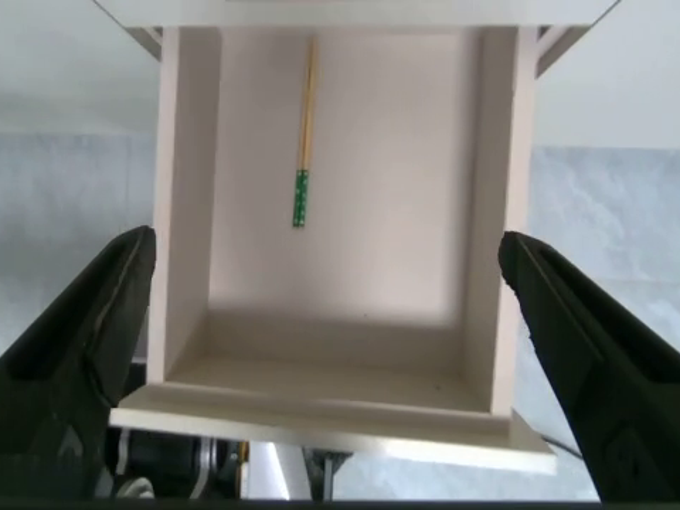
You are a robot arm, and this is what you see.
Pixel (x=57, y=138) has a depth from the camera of 90.1 centimetres.
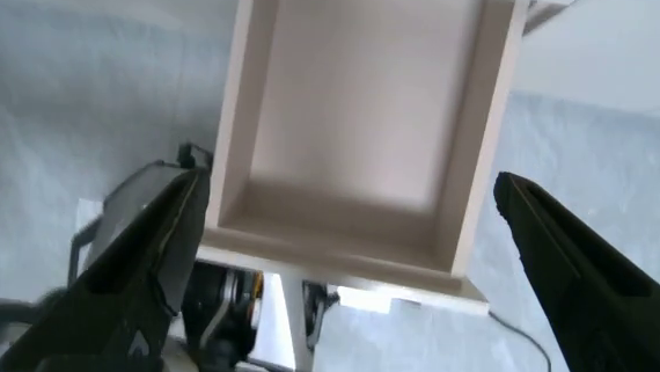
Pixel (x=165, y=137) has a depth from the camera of 96.2 centimetres.
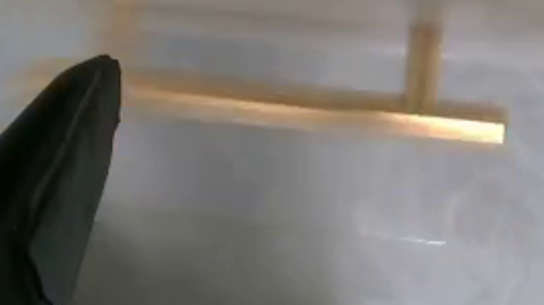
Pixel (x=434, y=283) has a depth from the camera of 62.9 centimetres.
